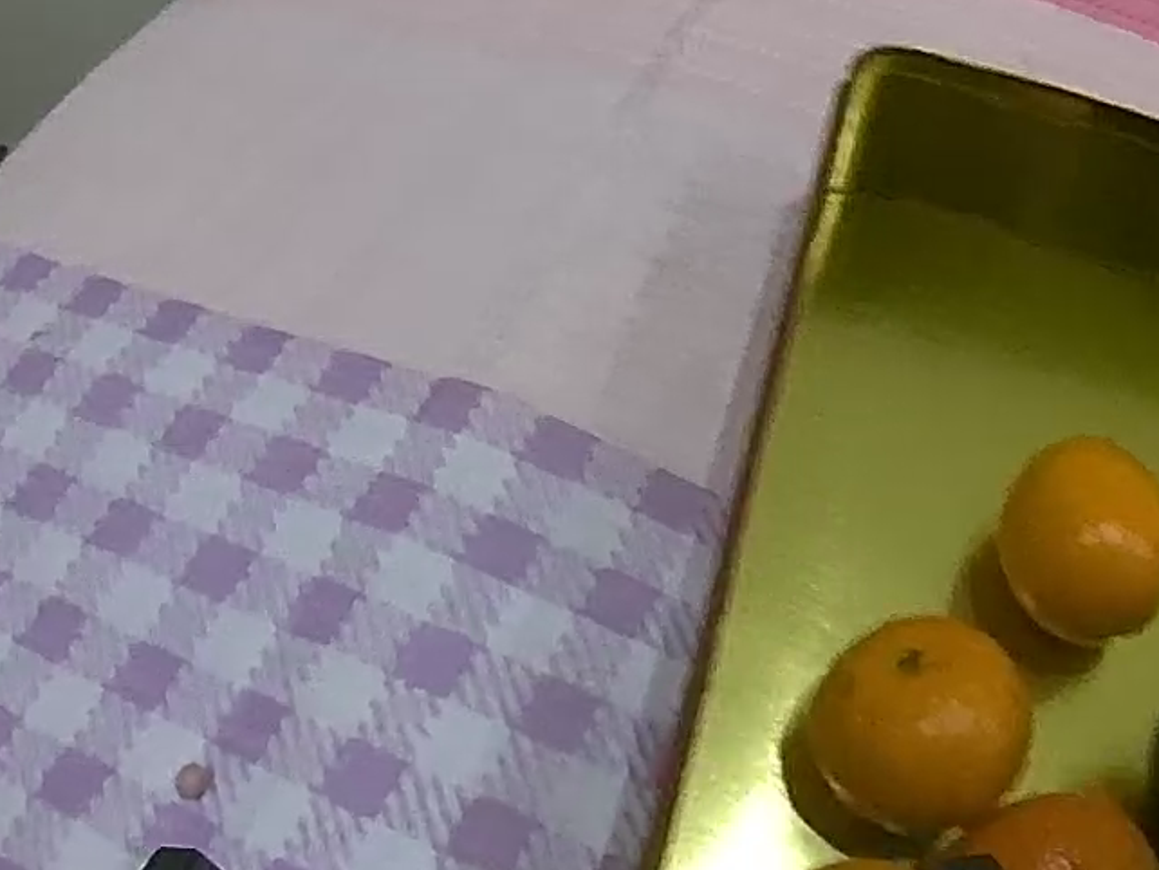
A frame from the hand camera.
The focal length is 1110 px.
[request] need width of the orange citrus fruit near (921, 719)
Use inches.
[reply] roughly 1.4 inches
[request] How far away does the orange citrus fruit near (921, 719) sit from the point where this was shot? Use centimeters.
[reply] 17.0 centimeters, roughly.
